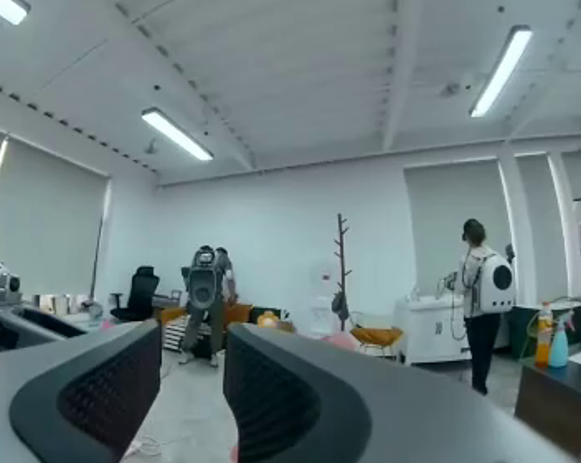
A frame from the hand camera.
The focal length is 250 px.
Query: Given point (x=38, y=269) and point (x=169, y=50), return the one farther from the camera.
Result: Point (x=38, y=269)
Query: Judging by depth only, is point (x=182, y=99) nearer to the viewer than point (x=139, y=264)? (Y/N)
Result: Y
Query: Give me the range from the camera to point (x=203, y=167).
Result: Approximately 3.84 m
Query: is point (x=253, y=308) more distant from the lens than point (x=65, y=66)
(Y/N)
Result: Y
